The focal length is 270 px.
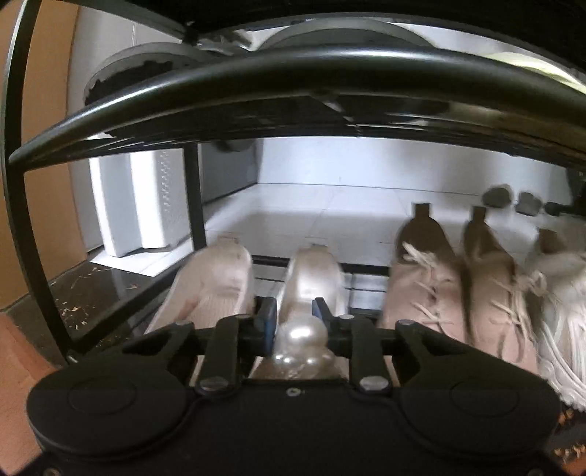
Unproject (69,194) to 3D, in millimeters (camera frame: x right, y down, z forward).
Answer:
(-531, -107, 474)

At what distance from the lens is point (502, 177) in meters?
1.17

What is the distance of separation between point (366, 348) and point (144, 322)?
1.241 feet

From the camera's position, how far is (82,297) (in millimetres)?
393

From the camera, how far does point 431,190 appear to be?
1343 millimetres

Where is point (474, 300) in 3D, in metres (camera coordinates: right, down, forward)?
(0.154, 0.052, 0.192)

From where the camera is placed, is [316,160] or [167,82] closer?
[167,82]

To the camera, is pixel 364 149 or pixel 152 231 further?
pixel 364 149

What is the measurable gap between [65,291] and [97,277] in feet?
0.28

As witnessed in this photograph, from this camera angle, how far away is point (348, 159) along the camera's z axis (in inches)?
55.47

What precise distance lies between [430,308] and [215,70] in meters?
0.20

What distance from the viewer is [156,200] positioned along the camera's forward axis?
1.800ft

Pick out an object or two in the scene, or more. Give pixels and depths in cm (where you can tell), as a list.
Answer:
- black wire rack (293, 73)
- matching slipper (216, 282): 24.5 cm
- pale knit slipper (311, 278)

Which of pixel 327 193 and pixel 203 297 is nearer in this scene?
pixel 203 297

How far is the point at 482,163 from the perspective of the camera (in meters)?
1.19

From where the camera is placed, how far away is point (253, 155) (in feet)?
4.82

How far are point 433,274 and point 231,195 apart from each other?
3.787 ft

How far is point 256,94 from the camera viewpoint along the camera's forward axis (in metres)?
0.07
